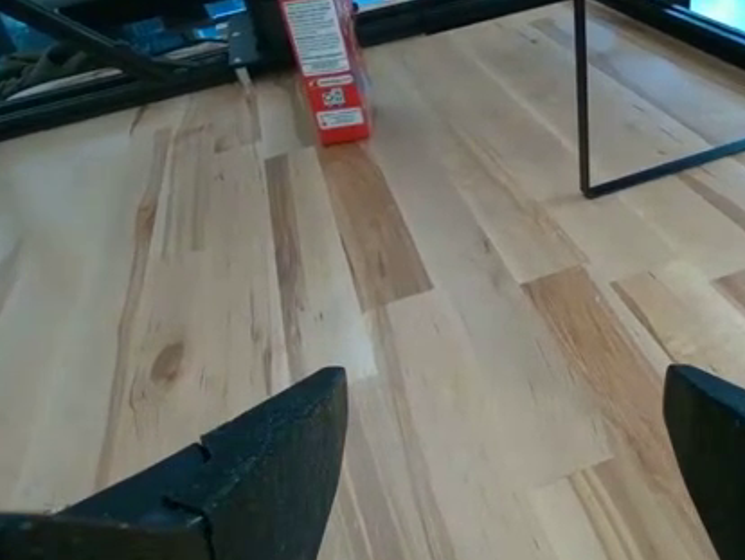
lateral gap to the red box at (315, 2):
Left by 11 cm.
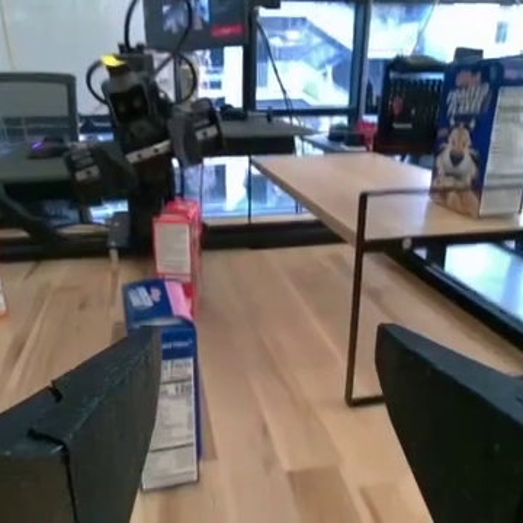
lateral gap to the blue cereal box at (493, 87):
Right by 19 cm.
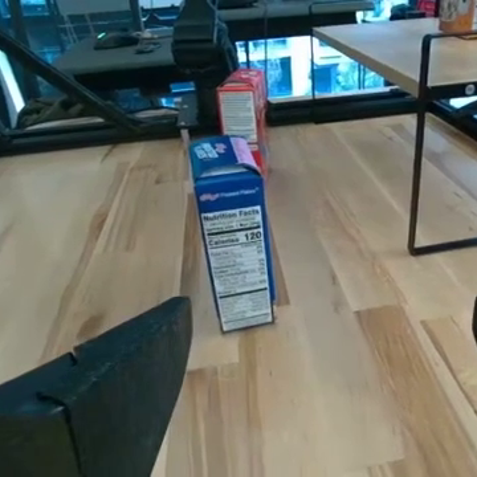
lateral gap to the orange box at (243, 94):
Left by 7 cm.
